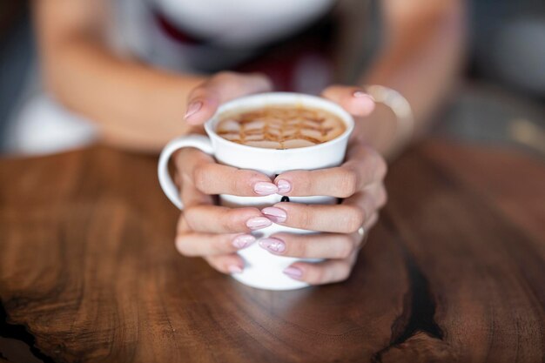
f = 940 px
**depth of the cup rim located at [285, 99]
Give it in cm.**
55.8 cm

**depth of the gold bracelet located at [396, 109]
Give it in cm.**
76.2 cm

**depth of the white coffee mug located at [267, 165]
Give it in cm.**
49.6 cm

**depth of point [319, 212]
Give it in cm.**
50.3 cm

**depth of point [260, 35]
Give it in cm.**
95.9 cm

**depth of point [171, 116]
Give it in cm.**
74.3 cm

